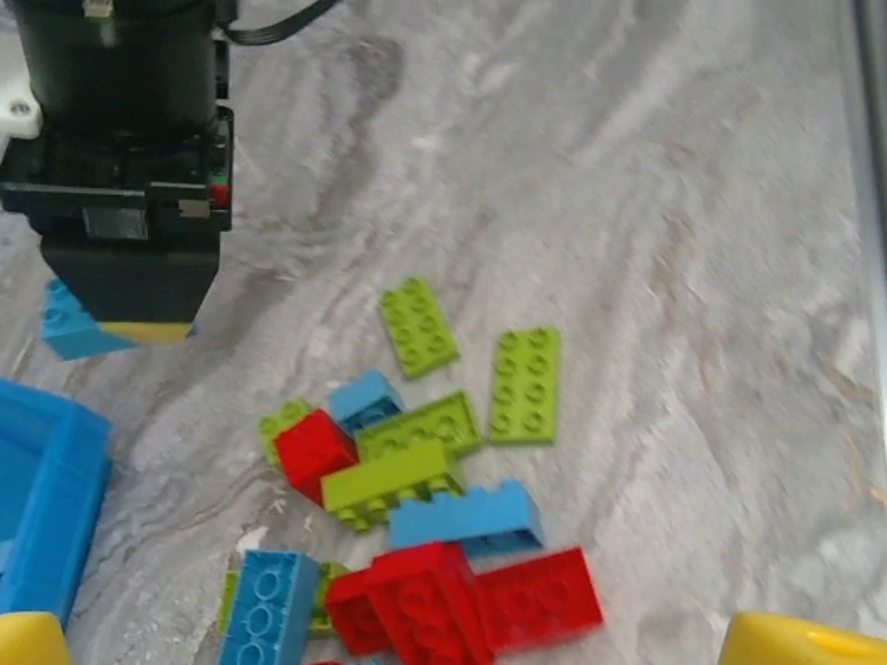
> To grasp the small lime brick at x=419, y=335, what opening width is needed?
0.032 m
> Pick the farther one: the light blue studded plastic brick at x=494, y=521 or the small lime brick at x=419, y=335.
the small lime brick
